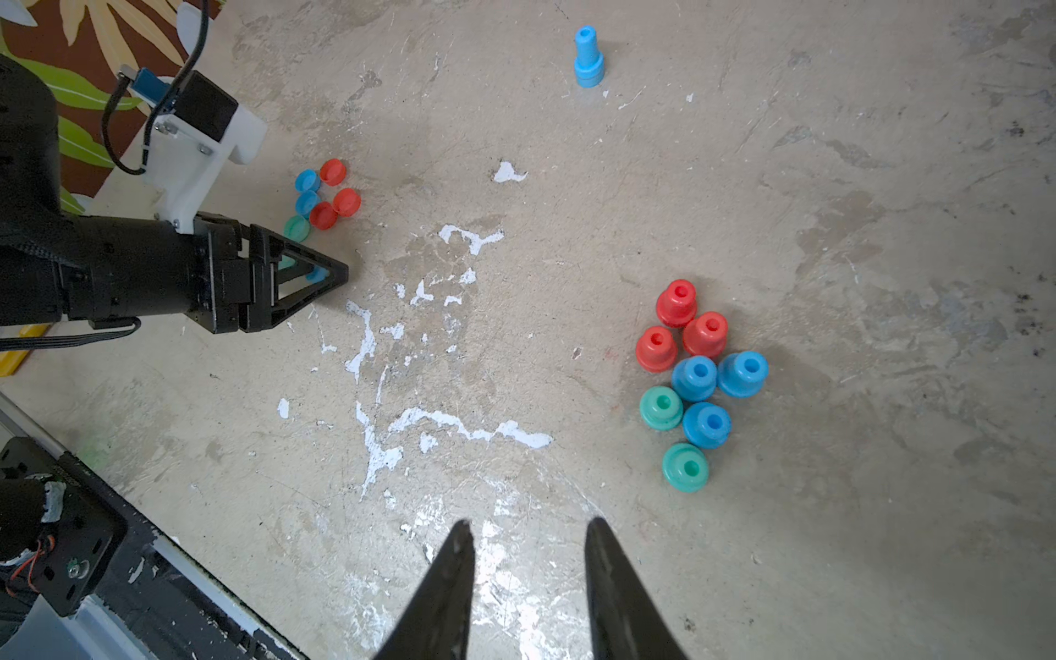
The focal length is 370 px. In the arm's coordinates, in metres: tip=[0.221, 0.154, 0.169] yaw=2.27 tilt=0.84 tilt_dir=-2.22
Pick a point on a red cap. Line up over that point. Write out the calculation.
Red cap: at (654, 351)
Spot straight below the gripper: (587, 501)
Gap right in the picture: about 0.048 m
Gap up in the picture: about 0.081 m
Picture right, in the arm's axes = (cos(yaw), sin(yaw)) = (cos(2.27), sin(2.27)) = (-0.644, 0.765)
Picture up, in the arm's axes = (-sin(yaw), cos(yaw)) = (-0.765, -0.644)
Move = gap right * picture right + gap up * picture up = 0.048 * (-0.644, 0.765) + 0.081 * (-0.765, -0.644) = (-0.093, -0.015) m
New position = tip + move = (0.221, 0.154) + (-0.093, -0.015) = (0.128, 0.139) m
Length of the move = sqrt((-0.093)^2 + (-0.015)^2) = 0.094 m
Lined up already (within 0.02 m)? 0.094 >= 0.02, so no
